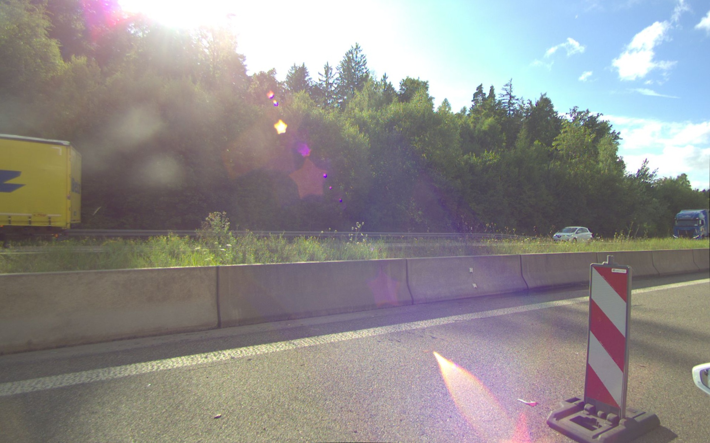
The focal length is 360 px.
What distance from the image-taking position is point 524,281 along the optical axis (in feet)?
28.8

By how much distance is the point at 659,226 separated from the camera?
2492 inches

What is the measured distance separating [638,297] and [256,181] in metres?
24.1

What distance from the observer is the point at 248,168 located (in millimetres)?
28237

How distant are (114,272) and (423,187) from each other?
3010 cm

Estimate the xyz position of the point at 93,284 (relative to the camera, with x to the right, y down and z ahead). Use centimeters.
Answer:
(-336, 73, 462)

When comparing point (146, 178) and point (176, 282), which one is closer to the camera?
point (176, 282)

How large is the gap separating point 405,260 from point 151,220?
22.0m

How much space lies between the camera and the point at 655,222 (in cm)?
6334

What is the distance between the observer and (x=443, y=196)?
35.1 m

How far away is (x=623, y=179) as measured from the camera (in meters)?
53.0

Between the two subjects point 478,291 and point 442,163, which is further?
point 442,163

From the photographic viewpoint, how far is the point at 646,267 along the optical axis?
40.2ft

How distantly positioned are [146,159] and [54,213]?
36.4ft

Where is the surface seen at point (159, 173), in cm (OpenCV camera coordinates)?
(-1234, -302, 2263)

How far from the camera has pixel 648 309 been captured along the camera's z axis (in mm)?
6657

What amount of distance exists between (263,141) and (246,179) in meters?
3.37

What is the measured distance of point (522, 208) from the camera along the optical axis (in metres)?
43.0

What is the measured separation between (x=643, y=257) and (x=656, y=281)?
9.05ft

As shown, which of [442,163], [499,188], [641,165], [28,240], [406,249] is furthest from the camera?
[641,165]

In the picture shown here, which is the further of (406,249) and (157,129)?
(157,129)

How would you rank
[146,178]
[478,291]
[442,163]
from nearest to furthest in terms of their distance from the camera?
[478,291] → [146,178] → [442,163]

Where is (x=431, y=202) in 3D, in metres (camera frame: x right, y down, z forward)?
(7.84, -2.22, 38.54)
